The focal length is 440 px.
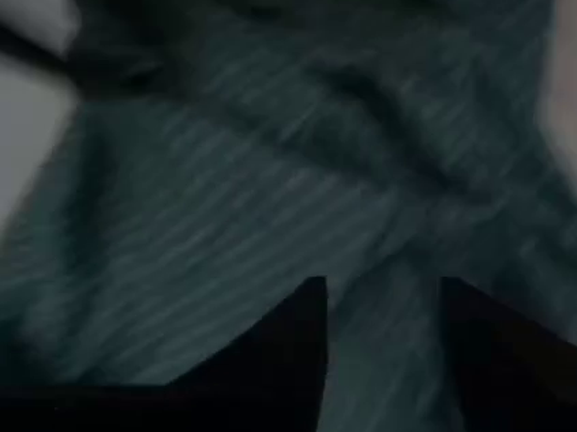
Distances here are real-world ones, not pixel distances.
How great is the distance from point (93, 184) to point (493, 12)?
7.47 inches

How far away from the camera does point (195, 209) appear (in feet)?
0.633

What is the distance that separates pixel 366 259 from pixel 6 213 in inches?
8.05

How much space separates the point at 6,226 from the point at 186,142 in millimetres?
128

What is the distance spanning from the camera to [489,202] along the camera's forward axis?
0.491ft

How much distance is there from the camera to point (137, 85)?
208mm

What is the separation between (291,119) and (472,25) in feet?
0.246

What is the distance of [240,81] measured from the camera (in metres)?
0.182

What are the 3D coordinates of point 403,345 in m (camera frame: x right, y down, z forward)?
(0.044, 0.050, 0.167)

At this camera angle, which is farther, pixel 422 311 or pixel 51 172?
pixel 51 172

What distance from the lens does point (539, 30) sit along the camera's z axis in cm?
14.6

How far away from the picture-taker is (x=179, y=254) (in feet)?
0.649

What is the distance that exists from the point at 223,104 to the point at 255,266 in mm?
67

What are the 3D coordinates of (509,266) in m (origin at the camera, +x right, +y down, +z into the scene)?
(0.078, 0.018, 0.149)

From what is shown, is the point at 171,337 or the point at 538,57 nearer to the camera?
the point at 538,57

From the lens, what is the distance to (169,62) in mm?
199

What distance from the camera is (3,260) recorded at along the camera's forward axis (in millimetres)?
244

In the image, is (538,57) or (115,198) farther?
(115,198)

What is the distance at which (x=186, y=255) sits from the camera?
0.644ft

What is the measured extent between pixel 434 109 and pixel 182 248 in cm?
11.9

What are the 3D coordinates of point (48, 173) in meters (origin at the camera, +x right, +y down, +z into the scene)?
(-0.119, -0.021, 0.235)
